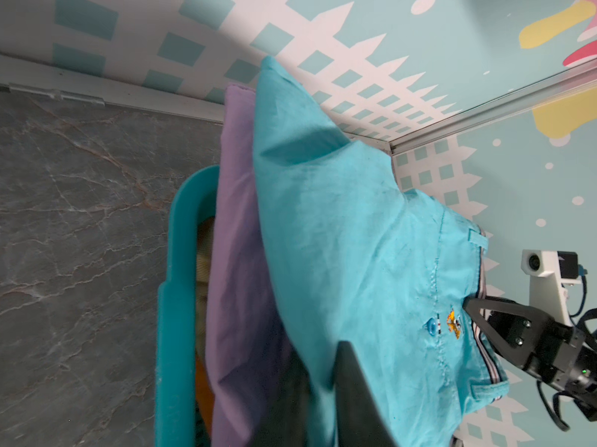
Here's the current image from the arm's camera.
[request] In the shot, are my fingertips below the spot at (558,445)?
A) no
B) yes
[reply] A
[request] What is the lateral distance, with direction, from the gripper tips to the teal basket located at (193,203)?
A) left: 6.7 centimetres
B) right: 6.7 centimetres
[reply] A
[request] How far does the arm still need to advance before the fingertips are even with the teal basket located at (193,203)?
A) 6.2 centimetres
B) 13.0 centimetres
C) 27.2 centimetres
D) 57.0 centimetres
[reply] A
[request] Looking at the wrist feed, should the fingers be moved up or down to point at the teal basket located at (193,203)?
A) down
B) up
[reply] B
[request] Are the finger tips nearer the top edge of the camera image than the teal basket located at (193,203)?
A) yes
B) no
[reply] B
